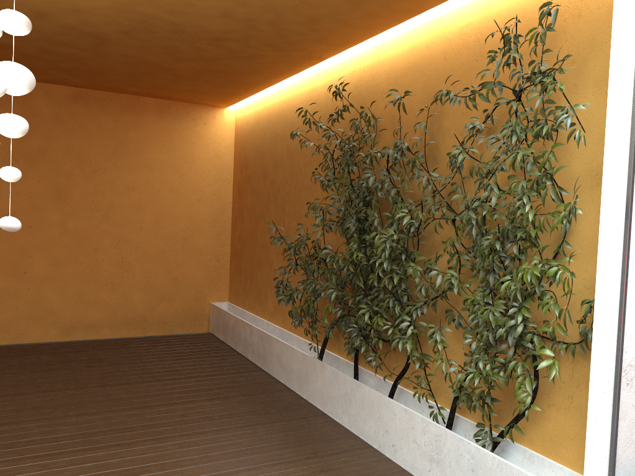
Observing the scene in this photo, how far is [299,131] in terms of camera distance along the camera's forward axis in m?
5.60

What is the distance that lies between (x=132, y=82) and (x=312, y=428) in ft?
13.8

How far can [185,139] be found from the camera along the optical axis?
7.08 metres

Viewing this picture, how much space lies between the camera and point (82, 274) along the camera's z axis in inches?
260

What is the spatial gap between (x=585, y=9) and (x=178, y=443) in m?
3.58

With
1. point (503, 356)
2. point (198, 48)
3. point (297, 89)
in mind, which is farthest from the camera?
point (297, 89)

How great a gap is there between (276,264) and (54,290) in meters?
2.68

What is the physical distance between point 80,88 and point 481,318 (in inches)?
218

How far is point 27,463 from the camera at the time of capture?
338 cm

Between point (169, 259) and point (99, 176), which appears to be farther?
point (169, 259)

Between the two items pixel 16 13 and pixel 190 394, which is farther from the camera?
pixel 190 394

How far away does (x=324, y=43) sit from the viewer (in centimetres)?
440

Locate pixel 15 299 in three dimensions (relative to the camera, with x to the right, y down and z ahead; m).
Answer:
(-3.45, 0.70, 6.28)

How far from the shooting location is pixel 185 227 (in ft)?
23.4

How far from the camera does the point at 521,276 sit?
2.59 meters

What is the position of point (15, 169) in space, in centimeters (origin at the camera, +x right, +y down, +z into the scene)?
(-117, -27, 213)

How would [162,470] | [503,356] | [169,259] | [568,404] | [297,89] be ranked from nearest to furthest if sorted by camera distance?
[568,404] < [503,356] < [162,470] < [297,89] < [169,259]

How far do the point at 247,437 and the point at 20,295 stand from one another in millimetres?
3834

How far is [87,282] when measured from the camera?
6.62 metres

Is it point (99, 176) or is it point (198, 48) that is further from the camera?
point (99, 176)

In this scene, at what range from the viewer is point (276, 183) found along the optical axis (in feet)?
20.0

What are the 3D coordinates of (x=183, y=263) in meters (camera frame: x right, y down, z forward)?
(-1.75, 0.33, 7.15)

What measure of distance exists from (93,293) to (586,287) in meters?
5.67
